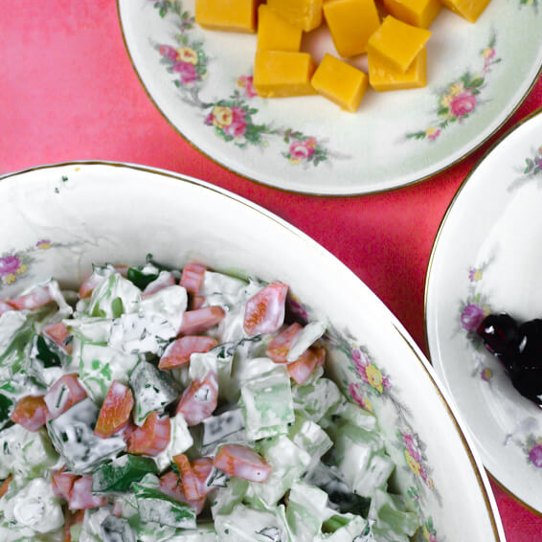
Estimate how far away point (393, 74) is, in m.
0.479
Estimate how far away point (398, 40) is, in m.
0.475
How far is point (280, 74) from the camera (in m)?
0.481
